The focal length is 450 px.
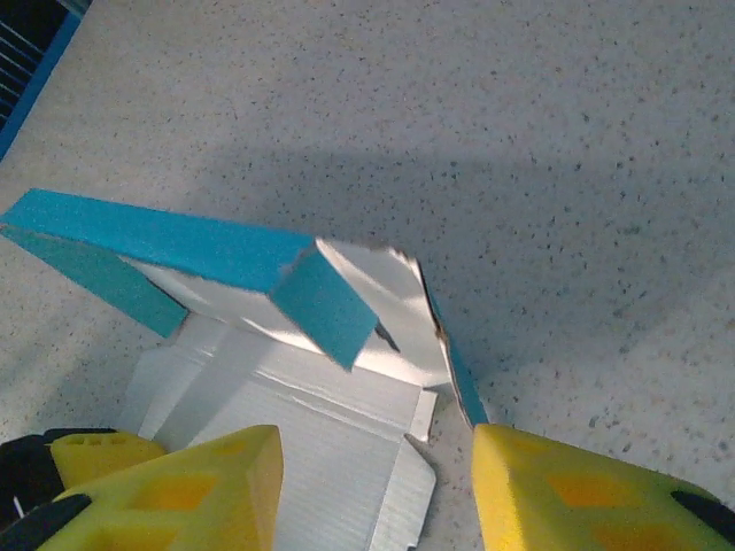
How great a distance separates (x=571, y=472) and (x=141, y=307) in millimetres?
298

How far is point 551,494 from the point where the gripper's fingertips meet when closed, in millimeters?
39

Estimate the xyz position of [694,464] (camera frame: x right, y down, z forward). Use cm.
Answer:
(13.4, 7.6, 18.4)

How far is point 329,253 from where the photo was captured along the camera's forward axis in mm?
144

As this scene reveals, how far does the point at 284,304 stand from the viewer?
132 millimetres

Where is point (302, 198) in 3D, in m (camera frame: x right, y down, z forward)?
(-0.048, -0.059, 0.326)

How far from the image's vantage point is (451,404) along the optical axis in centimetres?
23.3

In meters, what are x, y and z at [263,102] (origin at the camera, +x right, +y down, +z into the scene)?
(-0.090, -0.152, 0.383)

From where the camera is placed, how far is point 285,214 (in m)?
0.328

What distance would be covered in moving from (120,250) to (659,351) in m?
0.232

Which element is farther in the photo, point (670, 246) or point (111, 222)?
point (670, 246)

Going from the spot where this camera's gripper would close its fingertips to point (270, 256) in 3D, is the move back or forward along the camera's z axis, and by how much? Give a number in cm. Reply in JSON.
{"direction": "forward", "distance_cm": 4.7}

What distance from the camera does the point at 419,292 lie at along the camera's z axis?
0.145 m

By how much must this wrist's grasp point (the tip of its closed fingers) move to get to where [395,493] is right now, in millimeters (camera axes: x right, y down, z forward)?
(12, 75, 136)

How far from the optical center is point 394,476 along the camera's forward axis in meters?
0.232

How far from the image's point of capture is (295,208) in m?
0.326

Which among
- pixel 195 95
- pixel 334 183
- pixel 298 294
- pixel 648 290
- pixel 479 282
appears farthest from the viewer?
pixel 195 95

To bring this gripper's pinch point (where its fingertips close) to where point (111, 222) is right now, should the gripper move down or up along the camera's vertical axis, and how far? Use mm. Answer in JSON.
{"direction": "up", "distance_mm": 58}

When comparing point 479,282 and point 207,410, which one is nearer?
point 479,282

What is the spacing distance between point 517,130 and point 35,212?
10.36 inches

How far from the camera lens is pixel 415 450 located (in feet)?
0.763

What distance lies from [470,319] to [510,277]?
0.103 ft

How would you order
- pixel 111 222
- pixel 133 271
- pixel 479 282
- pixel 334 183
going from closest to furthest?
1. pixel 111 222
2. pixel 479 282
3. pixel 133 271
4. pixel 334 183

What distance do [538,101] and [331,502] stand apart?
10.29 inches

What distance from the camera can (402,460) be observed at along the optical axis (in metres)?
0.233

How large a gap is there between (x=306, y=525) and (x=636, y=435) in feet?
0.564

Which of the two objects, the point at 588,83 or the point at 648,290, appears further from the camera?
the point at 588,83
